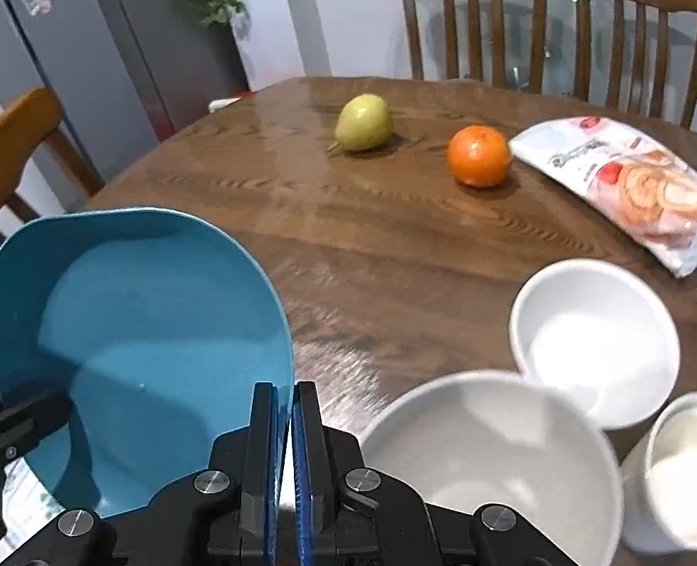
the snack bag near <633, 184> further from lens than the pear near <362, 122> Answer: No.
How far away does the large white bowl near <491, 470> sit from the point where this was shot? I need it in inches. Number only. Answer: 8.7
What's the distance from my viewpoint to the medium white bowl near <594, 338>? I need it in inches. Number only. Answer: 10.6
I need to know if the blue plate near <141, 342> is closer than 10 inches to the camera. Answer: Yes.
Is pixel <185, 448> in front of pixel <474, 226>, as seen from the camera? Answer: Yes.
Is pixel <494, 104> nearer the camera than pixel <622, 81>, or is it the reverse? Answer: pixel <494, 104>
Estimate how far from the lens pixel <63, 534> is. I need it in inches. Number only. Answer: 2.1
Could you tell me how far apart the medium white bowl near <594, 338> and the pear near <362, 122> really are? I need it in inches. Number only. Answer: 11.5
